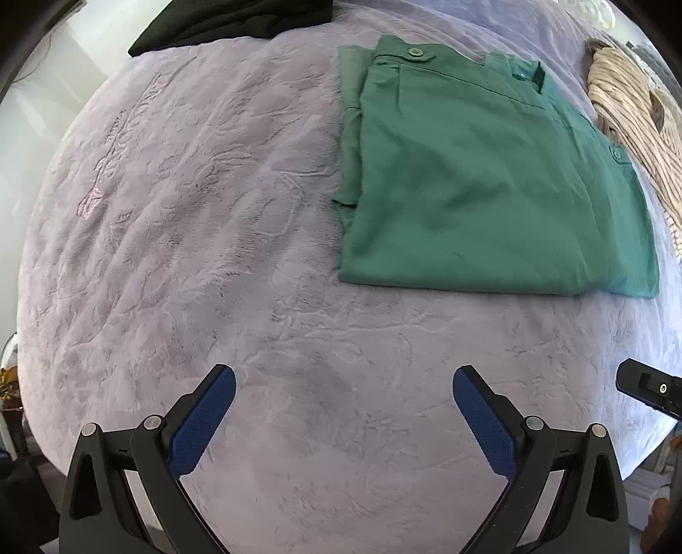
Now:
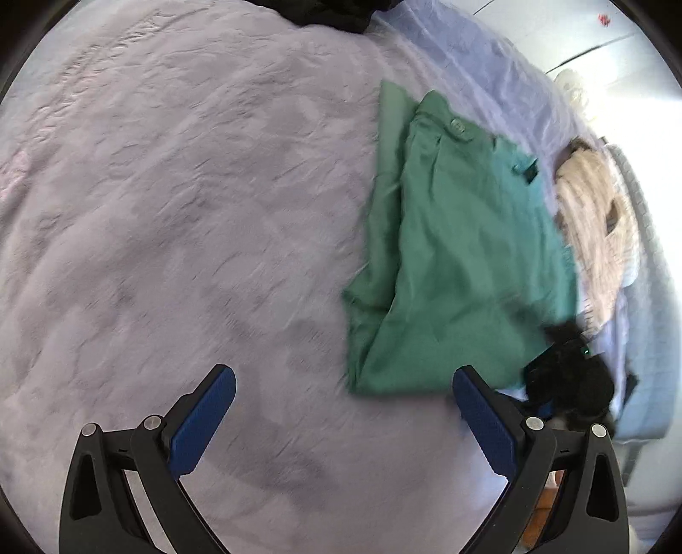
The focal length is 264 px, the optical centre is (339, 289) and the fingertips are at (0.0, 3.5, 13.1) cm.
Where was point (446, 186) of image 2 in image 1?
[415, 99]
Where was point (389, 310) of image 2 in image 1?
[359, 201]
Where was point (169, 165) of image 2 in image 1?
[193, 158]
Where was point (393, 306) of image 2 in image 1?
[361, 197]
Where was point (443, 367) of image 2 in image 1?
[447, 254]
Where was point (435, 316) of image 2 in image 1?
[422, 203]
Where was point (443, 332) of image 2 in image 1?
[436, 218]
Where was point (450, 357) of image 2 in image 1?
[454, 245]
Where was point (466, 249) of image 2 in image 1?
[450, 142]
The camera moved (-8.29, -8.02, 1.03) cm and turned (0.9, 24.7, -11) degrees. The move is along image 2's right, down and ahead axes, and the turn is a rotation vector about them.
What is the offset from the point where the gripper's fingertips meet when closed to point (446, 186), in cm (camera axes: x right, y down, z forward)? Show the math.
In image 1: (415, 99)
Lens distortion: too large to triangulate
Depth by eye ~ 21.7 cm
Right of the camera ~ 10.0 cm
Down from the camera ~ -9.6 cm
Offset = (right, down, depth) - fingertips = (10.0, -9.6, 21.7) - (0.0, 3.5, 13.1) = (10.0, -13.1, 8.6) cm
Would the fingertips close on that exact spot? no
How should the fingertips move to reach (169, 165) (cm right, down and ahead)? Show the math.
In image 1: (193, 158)
Lens distortion: too large to triangulate
Depth by eye ~ 12.6 cm
Right of the camera ~ -10.7 cm
Down from the camera ~ -7.7 cm
Offset = (right, down, depth) - fingertips = (-10.7, -7.7, 12.6) - (0.0, 3.5, 13.1) = (-10.7, -11.2, -0.5) cm
Would the fingertips close on that exact spot? no
